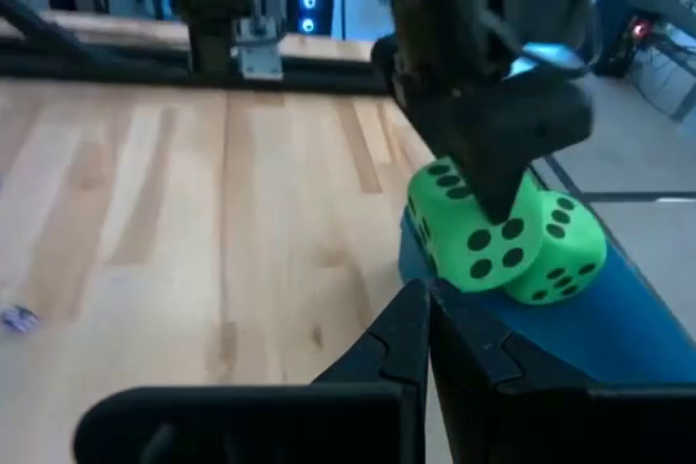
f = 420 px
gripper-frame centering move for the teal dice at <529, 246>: Right 8.5 centimeters, then down 6.2 centimeters
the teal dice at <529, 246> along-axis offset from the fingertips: 18.3 centimeters
